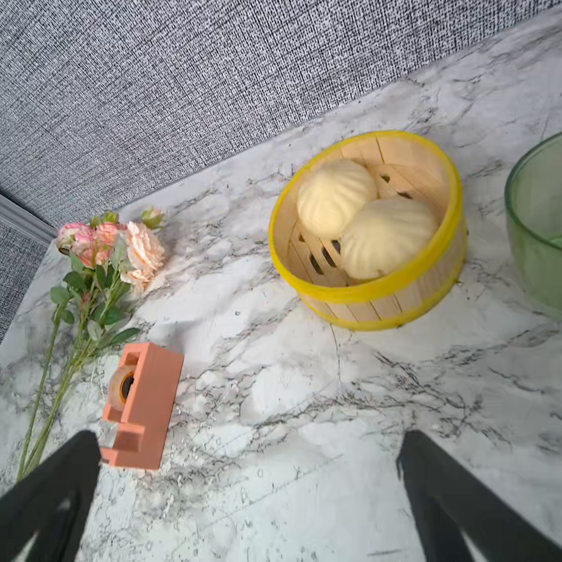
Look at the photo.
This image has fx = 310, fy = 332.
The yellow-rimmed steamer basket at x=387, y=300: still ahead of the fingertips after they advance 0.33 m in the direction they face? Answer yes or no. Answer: No
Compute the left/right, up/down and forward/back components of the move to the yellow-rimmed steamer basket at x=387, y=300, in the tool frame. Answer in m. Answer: Right 0.103 m; down 0.037 m; forward 0.145 m
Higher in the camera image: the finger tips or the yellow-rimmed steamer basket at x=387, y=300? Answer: The yellow-rimmed steamer basket at x=387, y=300
